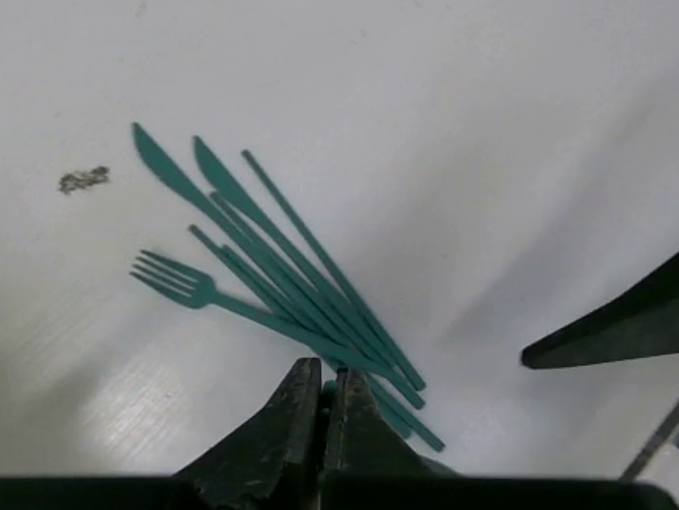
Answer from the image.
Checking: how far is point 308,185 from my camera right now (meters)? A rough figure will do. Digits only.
0.40
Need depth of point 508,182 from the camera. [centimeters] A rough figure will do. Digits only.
43
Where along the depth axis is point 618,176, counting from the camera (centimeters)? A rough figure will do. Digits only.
45
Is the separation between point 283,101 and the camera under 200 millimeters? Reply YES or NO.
NO
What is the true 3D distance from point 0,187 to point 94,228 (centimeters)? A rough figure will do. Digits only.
6
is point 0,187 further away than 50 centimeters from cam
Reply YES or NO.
NO
